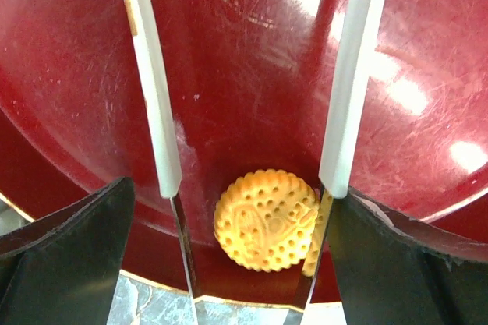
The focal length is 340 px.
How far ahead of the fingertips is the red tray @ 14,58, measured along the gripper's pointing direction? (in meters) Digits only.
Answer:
0.036
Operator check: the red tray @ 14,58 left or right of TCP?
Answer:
left
